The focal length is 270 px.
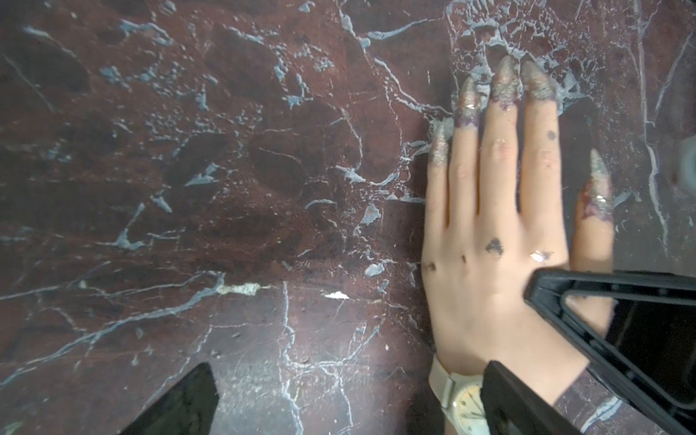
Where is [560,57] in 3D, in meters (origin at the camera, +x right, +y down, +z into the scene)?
(0.175, -0.124, 0.227)

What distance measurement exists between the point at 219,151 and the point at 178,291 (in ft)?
0.221

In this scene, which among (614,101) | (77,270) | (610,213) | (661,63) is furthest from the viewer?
(661,63)

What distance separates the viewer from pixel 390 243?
173 mm

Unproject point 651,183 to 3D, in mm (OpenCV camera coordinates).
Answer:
(307, -33, 277)

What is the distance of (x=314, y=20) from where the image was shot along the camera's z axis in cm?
15.4

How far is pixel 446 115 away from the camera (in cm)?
18.7

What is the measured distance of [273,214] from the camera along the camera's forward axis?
14.8 centimetres

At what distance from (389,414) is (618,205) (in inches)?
10.83

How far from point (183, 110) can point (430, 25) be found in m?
0.160

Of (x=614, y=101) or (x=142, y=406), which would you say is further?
(x=614, y=101)

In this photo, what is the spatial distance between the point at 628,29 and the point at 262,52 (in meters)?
0.342

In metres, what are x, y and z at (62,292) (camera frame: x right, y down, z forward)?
(-0.123, 0.031, 0.117)

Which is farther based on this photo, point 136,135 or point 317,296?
point 317,296

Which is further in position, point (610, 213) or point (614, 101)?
point (614, 101)

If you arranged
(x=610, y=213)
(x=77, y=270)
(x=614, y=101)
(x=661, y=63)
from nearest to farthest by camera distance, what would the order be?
(x=77, y=270) → (x=610, y=213) → (x=614, y=101) → (x=661, y=63)

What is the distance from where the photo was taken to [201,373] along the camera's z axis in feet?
0.284

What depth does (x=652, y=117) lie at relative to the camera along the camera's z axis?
27.6 centimetres

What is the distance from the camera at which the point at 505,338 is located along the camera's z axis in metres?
0.141

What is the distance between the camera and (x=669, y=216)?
291 millimetres

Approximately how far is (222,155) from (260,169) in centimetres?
1.9

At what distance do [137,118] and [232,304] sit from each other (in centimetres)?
9.4

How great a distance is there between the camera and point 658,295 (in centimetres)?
11.7
